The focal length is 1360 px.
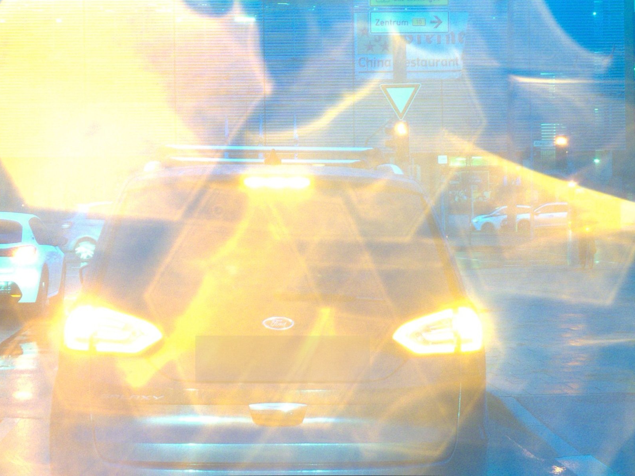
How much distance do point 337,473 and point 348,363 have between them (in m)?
0.41

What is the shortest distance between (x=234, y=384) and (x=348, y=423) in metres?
0.45

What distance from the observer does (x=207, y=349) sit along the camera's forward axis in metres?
5.11

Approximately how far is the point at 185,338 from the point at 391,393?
31.7 inches

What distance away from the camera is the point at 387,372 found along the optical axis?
5104 millimetres

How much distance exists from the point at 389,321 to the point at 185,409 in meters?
0.83

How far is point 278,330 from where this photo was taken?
5.12 meters

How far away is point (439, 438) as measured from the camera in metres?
5.09

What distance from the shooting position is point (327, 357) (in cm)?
515

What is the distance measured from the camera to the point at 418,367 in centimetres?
518

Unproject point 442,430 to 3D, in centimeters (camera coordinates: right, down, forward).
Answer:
(48, 73, 517)

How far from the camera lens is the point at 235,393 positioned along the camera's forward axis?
5094 millimetres

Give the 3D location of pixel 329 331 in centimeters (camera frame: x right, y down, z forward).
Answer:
(4, 35, 509)

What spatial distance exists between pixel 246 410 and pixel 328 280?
57 cm

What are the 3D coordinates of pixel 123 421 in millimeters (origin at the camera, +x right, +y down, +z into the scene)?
(-729, 685, 5109)

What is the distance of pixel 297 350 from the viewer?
16.7 feet

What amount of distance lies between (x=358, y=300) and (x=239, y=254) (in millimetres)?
482

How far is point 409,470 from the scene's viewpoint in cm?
509
